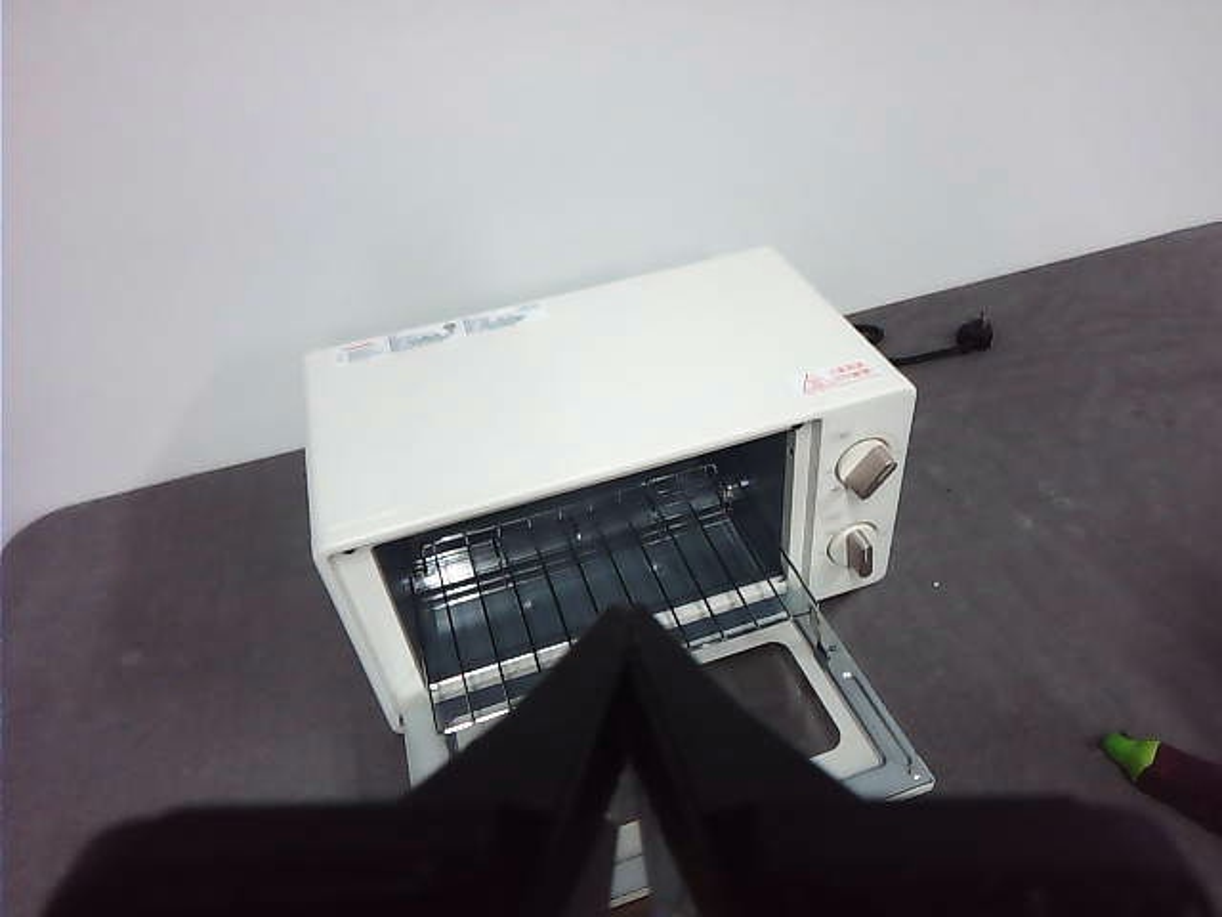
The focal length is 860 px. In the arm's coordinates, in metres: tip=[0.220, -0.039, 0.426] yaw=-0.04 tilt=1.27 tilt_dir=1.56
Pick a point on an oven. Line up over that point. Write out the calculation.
Oven: at (594, 409)
Spot straight below the gripper: below the picture
Gap right in the picture ≈ -0.035 m
Gap up in the picture ≈ 0.356 m
Picture right, in the arm's axes = (cos(yaw), sin(yaw)) = (cos(-0.04), sin(-0.04)) = (0.999, -0.040)
Picture up, in the arm's axes = (-sin(yaw), cos(yaw)) = (0.040, 0.999)
Move = gap right · picture right + gap up · picture up = -0.035 · (0.999, -0.040) + 0.356 · (0.040, 0.999) = (-0.021, 0.357) m
Target = tip + move = (0.220, -0.039) + (-0.021, 0.357) = (0.199, 0.318) m
Distance to move = √((-0.021)² + 0.357²) = 0.358 m
Lined up before moving (within 0.02 m)? 0.358 ≥ 0.02, so no
